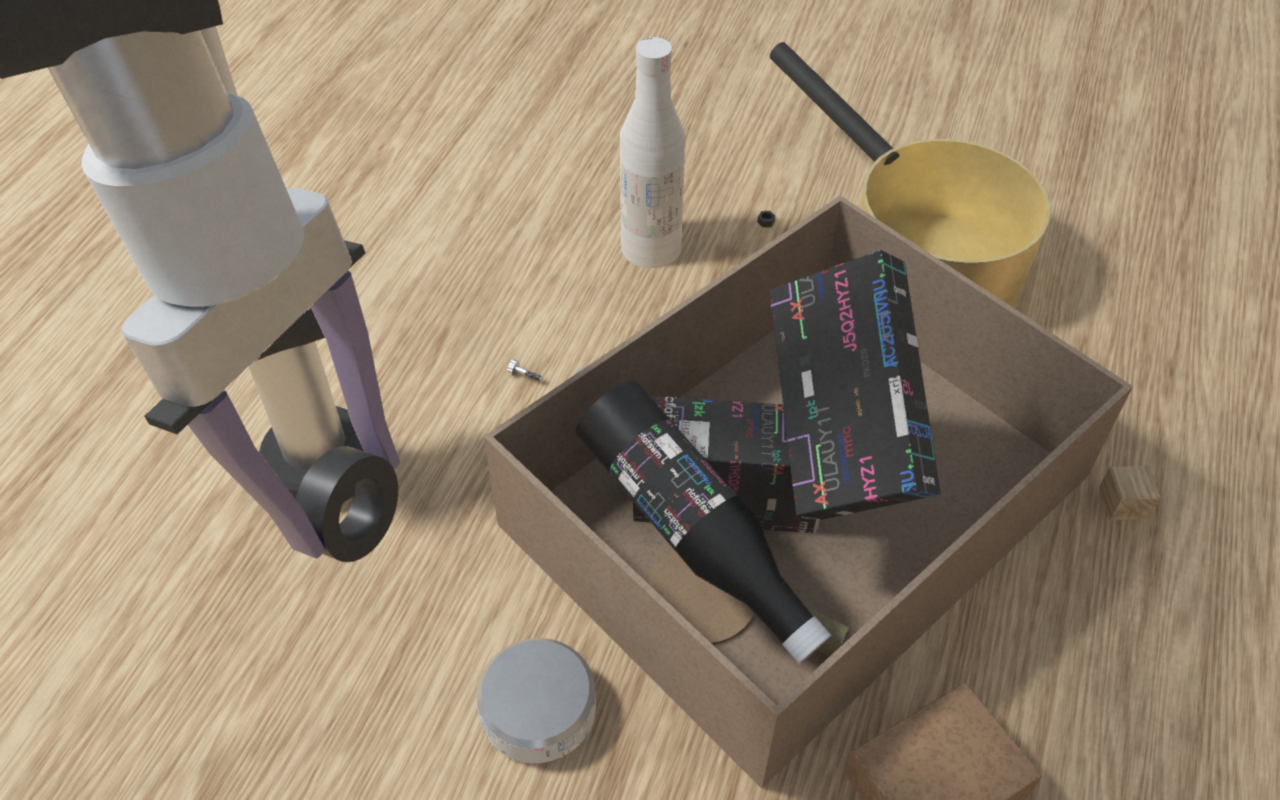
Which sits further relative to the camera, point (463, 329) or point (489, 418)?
point (463, 329)

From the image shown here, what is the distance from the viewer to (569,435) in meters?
0.97

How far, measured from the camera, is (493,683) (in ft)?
2.80

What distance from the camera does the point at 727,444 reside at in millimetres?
915

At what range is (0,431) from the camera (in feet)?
3.42

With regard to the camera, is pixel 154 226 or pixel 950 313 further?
pixel 950 313

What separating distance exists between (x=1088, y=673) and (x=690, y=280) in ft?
1.66

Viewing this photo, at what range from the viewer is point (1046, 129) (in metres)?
1.31

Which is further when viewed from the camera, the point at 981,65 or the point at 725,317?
the point at 981,65

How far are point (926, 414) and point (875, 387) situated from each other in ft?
0.14

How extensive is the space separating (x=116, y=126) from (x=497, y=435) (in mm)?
495

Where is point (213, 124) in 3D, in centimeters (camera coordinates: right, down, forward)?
(-15.5, -10.0, 43.4)

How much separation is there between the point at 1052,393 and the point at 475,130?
67.7 centimetres

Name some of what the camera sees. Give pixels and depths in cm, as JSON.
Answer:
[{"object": "bolt", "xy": [523, 371], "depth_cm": 107.3}, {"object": "bottle", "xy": [695, 511], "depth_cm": 83.1}]

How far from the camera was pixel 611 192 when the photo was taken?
1.24 meters

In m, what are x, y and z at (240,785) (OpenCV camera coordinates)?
(-0.282, 0.272, 0.842)

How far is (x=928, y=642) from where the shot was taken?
0.91m

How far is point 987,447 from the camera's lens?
3.374 ft
